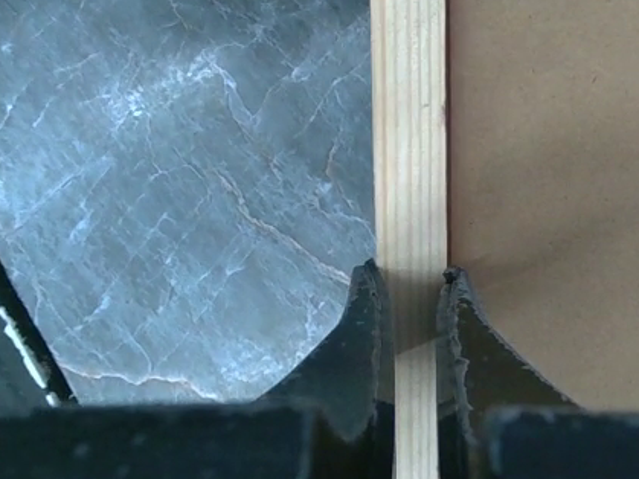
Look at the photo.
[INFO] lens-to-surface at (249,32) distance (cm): 20.1
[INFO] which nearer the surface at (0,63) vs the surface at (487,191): surface at (487,191)
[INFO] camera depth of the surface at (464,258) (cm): 18.8
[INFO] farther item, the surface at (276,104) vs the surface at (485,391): surface at (276,104)
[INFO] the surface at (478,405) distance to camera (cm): 7.4
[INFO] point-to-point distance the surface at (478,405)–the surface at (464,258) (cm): 11.7
